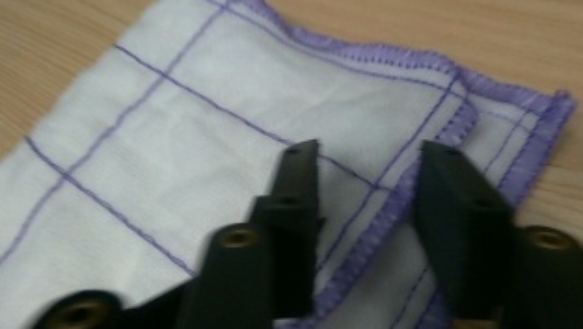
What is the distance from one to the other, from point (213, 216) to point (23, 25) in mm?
190

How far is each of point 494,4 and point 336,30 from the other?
5.8cm

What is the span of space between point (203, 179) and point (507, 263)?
7.7cm

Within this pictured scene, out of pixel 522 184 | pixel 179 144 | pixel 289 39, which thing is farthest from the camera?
pixel 289 39

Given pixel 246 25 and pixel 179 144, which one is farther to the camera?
pixel 246 25

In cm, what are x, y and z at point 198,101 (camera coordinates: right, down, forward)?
(-3.1, -2.1, 14.0)

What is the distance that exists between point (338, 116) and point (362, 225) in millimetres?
31

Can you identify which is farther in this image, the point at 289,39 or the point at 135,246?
the point at 289,39

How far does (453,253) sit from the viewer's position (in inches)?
2.79

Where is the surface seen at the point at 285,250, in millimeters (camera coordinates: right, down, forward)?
(-1, 15, 72)

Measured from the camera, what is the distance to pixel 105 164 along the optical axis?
0.142 meters

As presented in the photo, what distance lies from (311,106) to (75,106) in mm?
104

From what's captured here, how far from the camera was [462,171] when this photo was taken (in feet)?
0.252

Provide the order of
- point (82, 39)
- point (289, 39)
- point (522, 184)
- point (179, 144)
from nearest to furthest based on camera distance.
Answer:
point (522, 184) < point (179, 144) < point (289, 39) < point (82, 39)

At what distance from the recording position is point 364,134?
100 mm

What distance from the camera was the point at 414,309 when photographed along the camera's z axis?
0.272ft

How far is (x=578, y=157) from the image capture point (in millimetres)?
104

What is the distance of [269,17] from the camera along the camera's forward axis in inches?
6.09

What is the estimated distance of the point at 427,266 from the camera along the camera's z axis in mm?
86

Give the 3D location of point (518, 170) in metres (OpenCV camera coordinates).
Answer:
(0.062, 0.002, 0.105)

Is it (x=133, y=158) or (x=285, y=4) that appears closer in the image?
(x=133, y=158)

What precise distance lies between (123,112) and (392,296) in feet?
0.388

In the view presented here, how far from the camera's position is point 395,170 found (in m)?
0.096
